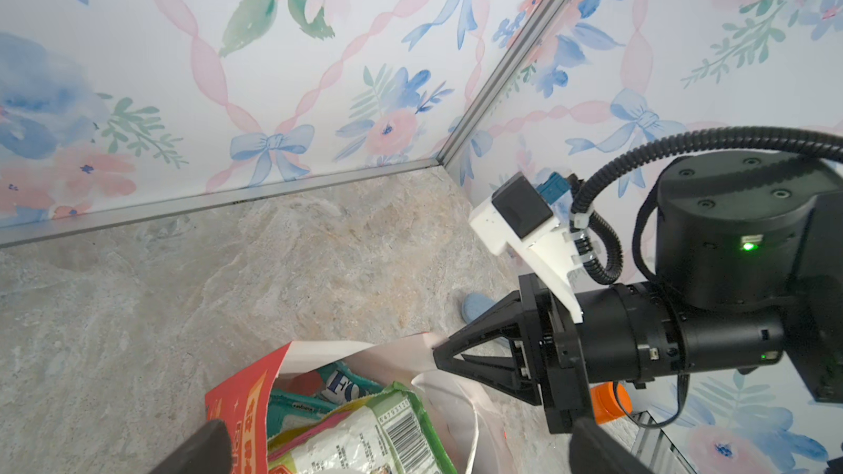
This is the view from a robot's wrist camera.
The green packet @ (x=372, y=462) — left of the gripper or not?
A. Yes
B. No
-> A
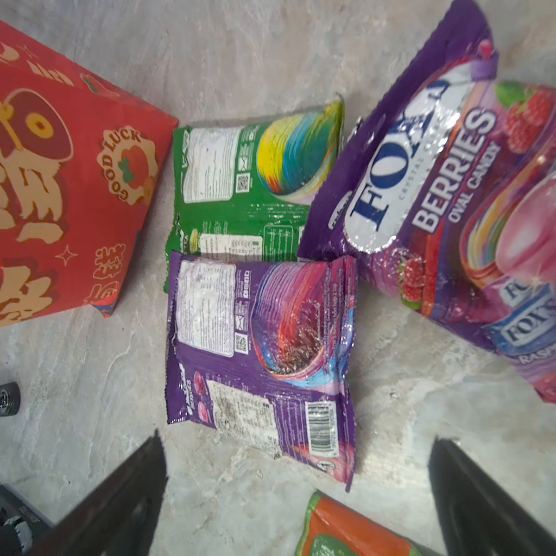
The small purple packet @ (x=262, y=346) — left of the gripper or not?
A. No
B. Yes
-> B
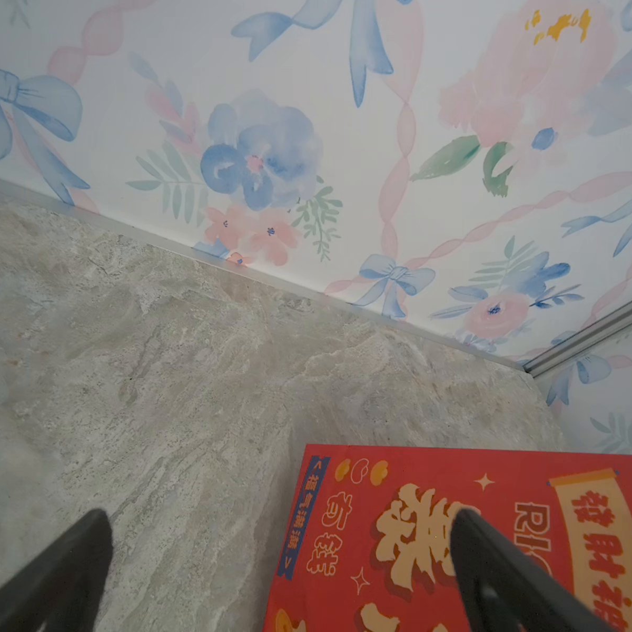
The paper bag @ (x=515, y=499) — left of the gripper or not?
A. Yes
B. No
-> B
